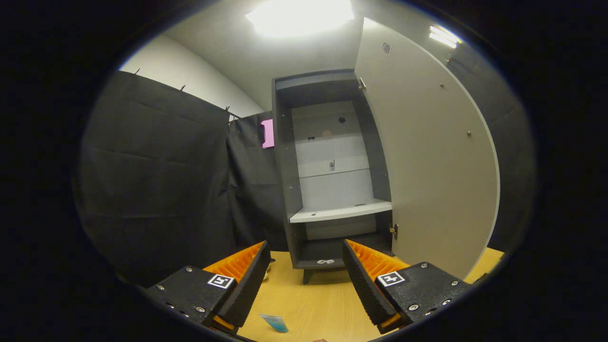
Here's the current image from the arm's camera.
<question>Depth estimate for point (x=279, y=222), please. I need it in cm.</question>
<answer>100.5 cm.</answer>
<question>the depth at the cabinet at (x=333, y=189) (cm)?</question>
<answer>73.7 cm.</answer>
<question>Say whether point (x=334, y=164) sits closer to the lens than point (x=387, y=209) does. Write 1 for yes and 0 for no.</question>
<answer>0</answer>
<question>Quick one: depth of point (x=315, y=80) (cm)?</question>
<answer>53.6 cm.</answer>
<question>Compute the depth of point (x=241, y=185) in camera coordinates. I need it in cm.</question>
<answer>109.7 cm.</answer>
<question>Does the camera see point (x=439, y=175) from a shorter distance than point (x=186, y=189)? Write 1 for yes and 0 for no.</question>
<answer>1</answer>
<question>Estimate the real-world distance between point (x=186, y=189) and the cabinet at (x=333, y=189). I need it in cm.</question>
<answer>88.3 cm.</answer>
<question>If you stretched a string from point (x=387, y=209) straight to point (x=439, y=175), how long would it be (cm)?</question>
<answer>25.2 cm.</answer>
